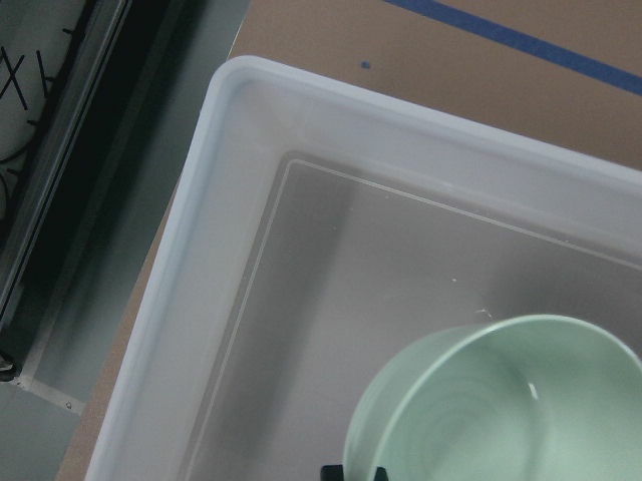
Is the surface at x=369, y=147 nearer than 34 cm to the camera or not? yes
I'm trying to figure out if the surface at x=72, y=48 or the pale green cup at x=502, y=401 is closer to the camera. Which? That would be the pale green cup at x=502, y=401.
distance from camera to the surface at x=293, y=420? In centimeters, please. That's 26.7 cm.
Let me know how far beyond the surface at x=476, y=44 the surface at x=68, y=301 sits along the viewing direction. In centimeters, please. The gap is 91.7 cm.
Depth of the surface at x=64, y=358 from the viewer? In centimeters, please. That's 119.4 cm.
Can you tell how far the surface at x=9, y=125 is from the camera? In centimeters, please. 107.0 cm, roughly.
